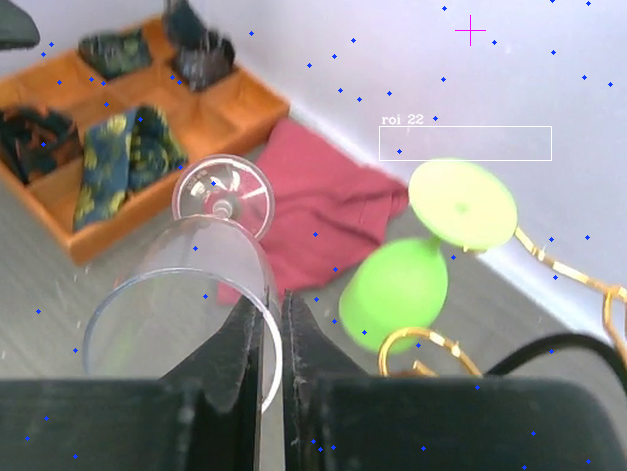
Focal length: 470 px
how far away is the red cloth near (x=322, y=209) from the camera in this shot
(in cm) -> 58.6 cm
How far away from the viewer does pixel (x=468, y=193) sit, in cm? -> 33.0 cm
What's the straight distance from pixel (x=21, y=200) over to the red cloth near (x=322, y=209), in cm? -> 35.7 cm
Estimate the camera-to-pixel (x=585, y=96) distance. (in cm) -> 47.4 cm
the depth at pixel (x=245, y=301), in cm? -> 12.8 cm
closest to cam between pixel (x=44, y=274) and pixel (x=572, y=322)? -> Pixel (x=44, y=274)
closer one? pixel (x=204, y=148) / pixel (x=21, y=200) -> Pixel (x=21, y=200)
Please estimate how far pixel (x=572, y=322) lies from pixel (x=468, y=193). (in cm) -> 38.5 cm
